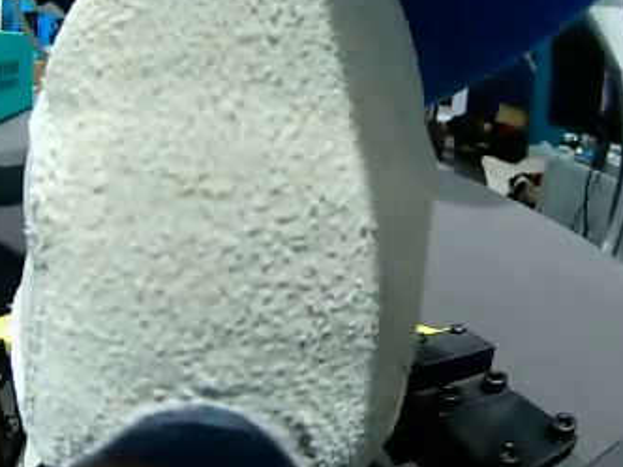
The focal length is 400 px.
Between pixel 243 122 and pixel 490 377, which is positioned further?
pixel 490 377

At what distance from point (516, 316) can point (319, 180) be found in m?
0.19

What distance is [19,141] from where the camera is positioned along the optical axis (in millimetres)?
360

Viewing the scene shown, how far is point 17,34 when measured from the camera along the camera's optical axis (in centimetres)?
43.9

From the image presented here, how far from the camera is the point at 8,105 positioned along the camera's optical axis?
450mm

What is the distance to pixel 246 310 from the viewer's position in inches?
1.91

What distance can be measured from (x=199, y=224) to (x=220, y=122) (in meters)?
0.01

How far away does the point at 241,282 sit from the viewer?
1.90 inches

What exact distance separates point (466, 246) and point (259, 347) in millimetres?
250

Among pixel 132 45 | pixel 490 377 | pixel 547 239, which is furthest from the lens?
pixel 547 239

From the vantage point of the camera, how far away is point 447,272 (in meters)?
0.23

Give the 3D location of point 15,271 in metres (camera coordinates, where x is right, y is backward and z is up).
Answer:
(-0.142, -0.156, -0.025)

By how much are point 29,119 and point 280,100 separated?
2.012 ft

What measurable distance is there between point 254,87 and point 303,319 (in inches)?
1.21

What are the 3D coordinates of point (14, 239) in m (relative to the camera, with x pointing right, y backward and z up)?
(-0.166, -0.180, -0.010)

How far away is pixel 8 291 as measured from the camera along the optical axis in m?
0.14

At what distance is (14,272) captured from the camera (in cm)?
15.4

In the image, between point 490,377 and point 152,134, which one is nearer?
point 152,134

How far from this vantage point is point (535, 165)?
2021 mm

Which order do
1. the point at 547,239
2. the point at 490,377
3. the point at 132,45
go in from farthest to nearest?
the point at 547,239 > the point at 490,377 > the point at 132,45

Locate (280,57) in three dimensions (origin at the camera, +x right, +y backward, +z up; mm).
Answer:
(-3, -49, 23)

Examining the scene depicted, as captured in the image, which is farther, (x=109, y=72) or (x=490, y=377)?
(x=490, y=377)
